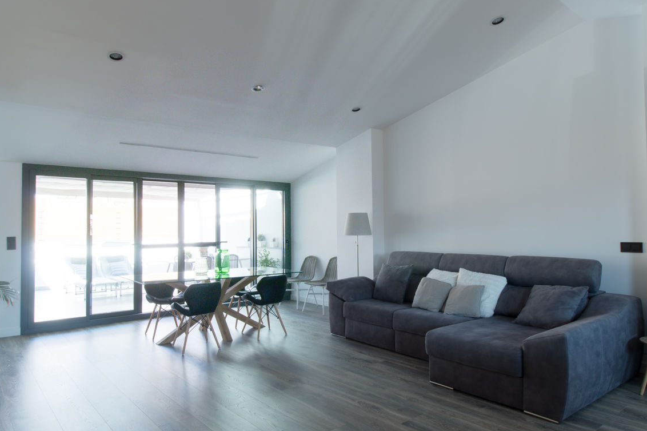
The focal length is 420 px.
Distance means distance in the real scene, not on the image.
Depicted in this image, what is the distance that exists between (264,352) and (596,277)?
3202mm

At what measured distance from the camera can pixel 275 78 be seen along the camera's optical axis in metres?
4.23

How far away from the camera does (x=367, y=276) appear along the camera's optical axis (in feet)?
18.3

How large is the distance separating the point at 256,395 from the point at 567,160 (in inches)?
139

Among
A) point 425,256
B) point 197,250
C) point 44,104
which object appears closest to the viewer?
point 44,104

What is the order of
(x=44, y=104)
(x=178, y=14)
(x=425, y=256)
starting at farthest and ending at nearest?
(x=425, y=256) > (x=44, y=104) > (x=178, y=14)

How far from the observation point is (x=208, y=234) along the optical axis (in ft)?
23.7

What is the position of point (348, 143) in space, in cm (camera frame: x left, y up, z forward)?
(-37, 104, 628)

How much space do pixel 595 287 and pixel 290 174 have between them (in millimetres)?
5356

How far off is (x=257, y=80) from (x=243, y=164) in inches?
109

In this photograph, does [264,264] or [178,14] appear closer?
[178,14]

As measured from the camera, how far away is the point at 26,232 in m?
5.50

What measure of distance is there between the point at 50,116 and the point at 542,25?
5038mm

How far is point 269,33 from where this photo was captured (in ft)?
11.6

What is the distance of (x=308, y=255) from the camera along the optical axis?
298 inches

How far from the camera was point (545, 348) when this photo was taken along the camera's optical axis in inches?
103

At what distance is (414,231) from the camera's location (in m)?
5.50

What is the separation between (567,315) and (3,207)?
639 centimetres

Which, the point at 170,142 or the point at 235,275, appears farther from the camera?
the point at 170,142

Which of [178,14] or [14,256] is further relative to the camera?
[14,256]

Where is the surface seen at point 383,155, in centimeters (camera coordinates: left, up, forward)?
(-86, 83, 600)

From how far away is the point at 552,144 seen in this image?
415 cm

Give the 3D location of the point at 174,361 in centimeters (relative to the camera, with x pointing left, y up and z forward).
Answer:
(148, -146, 408)
